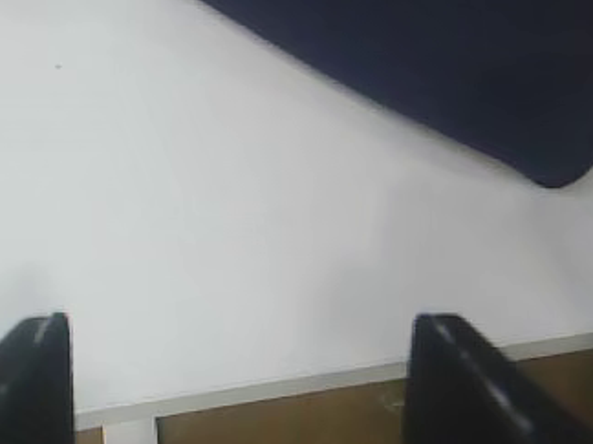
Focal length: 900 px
Q1. What's the depth to the point at column 339, row 380? Roughly is fine. Reply in plain English.
A1. That's 325 millimeters.

Q2. Tell me the distance from the viewpoint to the point at column 540, row 349. Roughly is fine. Reply in plain English.
A2. Roughly 333 millimeters from the viewpoint.

Q3. Find the depth of the point at column 10, row 375. Roughly is fine. Reply in plain English.
A3. Its depth is about 97 millimeters.

Q4. Roughly how much farther back than the point at column 24, row 441 is the point at column 302, row 59? Roughly is fine. Reply in plain English.
A4. About 290 millimeters further away.

Q5. Order the point at column 474, row 338 and the point at column 394, row 97 by distance to the camera: which is closest? Reply in plain English.
A5. Going with the point at column 474, row 338.

Q6. The point at column 540, row 349 from the point at column 474, row 338, distance? Roughly is fine. Reply in plain English.
A6. Somewhere around 233 millimeters.

